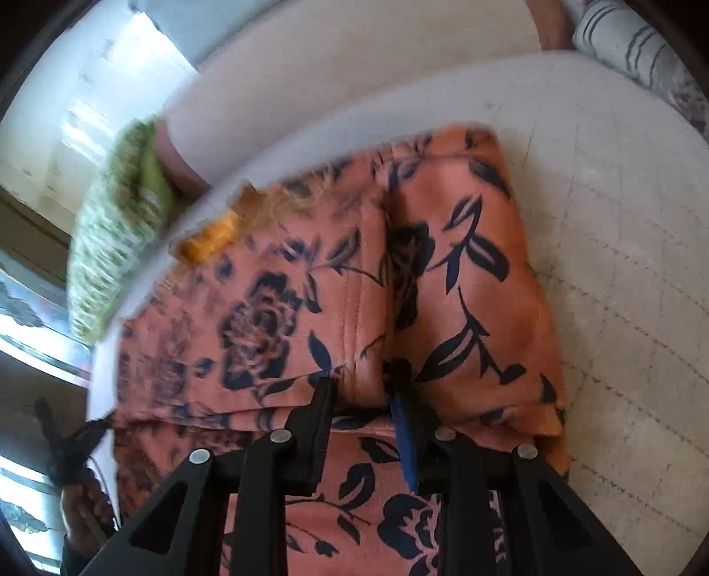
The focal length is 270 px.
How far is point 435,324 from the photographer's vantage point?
5.01 inches

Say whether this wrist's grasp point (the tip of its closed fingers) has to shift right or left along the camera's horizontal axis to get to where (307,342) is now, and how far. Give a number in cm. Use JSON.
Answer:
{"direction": "left", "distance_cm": 2.9}

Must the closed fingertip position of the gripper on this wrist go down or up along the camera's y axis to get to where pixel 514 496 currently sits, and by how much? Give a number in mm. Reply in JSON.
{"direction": "down", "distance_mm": 20}

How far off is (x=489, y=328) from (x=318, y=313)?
0.088m

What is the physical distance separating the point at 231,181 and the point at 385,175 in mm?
356

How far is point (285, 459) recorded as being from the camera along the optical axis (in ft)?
0.250

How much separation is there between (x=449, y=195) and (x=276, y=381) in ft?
0.487

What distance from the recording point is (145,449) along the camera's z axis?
7.30 inches

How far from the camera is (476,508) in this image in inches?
1.97

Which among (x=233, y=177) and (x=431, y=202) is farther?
(x=233, y=177)

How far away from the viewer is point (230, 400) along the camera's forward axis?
0.160m

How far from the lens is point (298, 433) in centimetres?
8.7

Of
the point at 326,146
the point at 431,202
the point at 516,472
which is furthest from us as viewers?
the point at 326,146

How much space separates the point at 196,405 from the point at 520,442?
0.696 ft

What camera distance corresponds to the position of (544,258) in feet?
0.407

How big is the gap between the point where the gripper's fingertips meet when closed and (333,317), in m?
0.036

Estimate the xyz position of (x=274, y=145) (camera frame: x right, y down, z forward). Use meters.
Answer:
(-0.141, -0.269, 0.383)

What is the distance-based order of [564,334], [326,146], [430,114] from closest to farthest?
[564,334] < [430,114] < [326,146]

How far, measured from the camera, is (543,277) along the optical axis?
0.398 ft

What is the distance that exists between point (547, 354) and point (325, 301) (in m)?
0.116

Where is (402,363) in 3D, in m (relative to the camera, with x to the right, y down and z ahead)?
(0.021, 0.027, 0.128)

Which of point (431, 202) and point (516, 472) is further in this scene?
point (431, 202)

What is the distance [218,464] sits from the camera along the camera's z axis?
0.071 metres

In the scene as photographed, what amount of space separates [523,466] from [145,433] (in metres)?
0.312

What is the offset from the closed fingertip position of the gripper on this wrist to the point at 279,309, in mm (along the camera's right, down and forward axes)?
(-50, -35, 37)

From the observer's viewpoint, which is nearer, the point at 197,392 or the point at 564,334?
the point at 564,334

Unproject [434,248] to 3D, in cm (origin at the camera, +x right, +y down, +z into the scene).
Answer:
(4.1, -3.1, 13.9)
